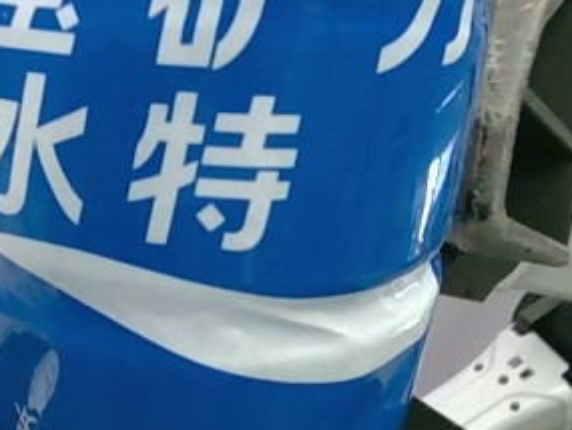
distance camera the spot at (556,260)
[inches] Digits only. 6.1
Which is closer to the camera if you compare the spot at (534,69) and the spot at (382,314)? spot at (382,314)
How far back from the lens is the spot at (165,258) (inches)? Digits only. 2.5
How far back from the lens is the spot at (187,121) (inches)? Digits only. 2.4
